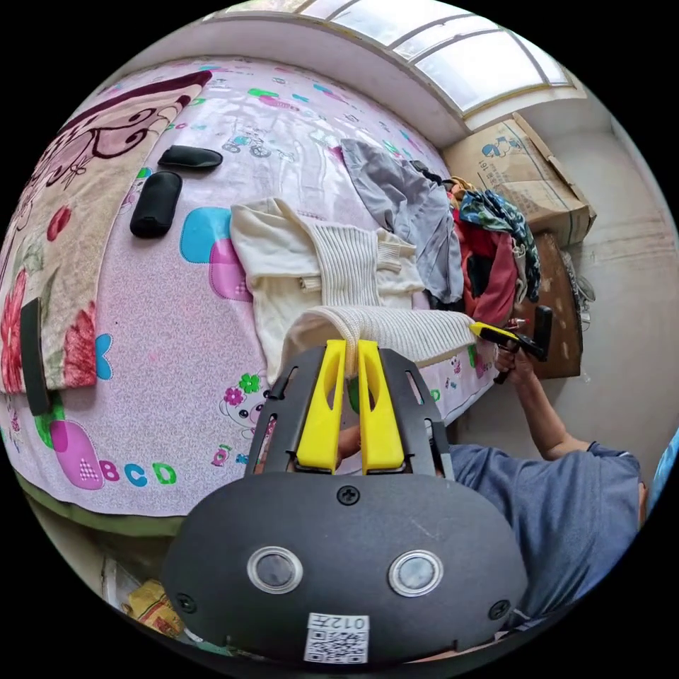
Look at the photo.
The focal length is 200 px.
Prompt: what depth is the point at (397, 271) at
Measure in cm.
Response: 55.3 cm.

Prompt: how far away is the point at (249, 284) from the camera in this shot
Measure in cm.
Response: 32.3 cm.

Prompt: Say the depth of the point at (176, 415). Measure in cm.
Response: 24.3 cm.

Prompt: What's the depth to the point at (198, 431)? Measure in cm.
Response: 25.9 cm.

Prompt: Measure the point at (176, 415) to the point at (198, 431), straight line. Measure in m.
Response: 0.045 m.

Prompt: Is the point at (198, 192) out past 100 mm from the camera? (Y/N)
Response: Y.

